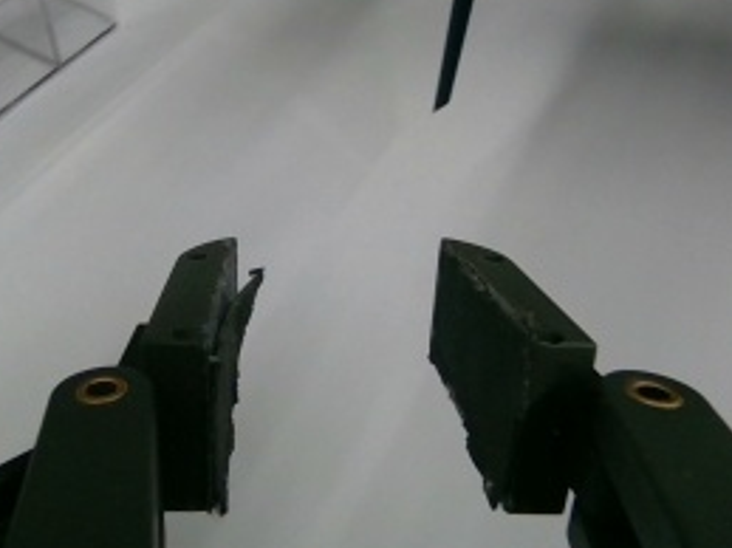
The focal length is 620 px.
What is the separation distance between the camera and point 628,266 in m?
0.257

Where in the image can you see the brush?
(462, 9)

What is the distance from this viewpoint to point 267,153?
25.5 centimetres

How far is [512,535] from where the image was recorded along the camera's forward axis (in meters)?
0.191

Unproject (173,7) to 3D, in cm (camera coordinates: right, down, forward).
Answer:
(-9.8, -13.6, 29.7)

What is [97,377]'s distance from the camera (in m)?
0.069

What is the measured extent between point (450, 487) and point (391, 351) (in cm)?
4.7

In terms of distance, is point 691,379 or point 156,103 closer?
point 691,379

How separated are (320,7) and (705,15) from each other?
0.219 m

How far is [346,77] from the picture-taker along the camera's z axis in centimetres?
28.9

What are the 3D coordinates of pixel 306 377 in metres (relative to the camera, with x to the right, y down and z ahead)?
(-0.020, 0.034, 0.205)

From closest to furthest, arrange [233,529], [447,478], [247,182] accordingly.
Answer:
[233,529] → [447,478] → [247,182]

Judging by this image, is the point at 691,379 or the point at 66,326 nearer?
the point at 66,326

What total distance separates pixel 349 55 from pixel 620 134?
13.2 cm

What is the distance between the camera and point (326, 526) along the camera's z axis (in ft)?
0.596

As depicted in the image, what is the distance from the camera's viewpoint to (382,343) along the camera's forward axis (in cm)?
21.8

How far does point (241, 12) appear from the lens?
0.302 metres

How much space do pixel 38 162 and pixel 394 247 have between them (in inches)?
5.78
